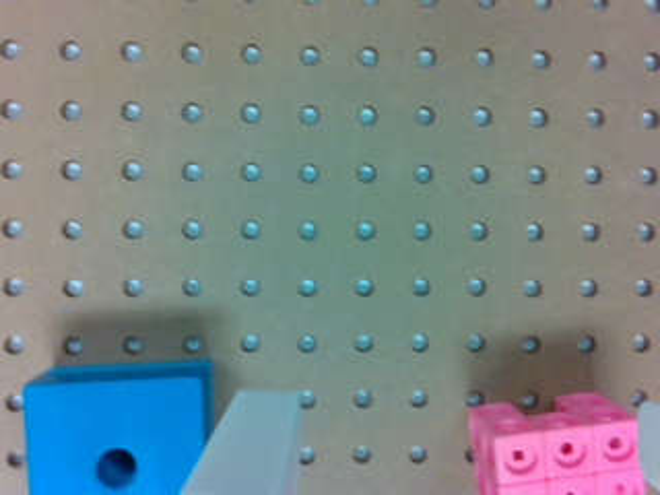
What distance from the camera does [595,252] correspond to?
268 mm

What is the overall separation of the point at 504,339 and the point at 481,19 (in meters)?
0.133

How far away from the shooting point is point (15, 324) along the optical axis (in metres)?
0.259

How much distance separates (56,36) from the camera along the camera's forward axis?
0.831ft

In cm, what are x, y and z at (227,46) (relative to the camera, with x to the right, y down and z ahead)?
(-4.2, -8.1, 25.6)

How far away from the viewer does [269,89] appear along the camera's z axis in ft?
0.847

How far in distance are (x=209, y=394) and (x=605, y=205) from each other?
0.181 meters

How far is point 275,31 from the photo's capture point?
25.7cm

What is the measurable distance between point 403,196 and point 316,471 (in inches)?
4.77

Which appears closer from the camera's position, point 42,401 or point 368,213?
point 42,401

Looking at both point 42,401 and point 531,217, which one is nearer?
point 42,401

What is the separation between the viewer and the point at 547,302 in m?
0.268

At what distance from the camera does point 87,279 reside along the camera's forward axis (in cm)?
26.0

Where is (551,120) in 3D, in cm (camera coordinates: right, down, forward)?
(9.1, -5.2, 26.4)

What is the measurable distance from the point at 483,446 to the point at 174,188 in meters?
0.161

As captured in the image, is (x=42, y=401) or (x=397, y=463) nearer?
(x=42, y=401)

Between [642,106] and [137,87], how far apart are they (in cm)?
20.8

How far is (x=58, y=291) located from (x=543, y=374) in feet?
0.670

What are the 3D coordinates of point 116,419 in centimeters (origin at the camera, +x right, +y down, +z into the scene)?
(-7.9, 6.4, 23.5)

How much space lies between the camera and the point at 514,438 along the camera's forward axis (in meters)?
0.234

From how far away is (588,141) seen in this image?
0.266 m
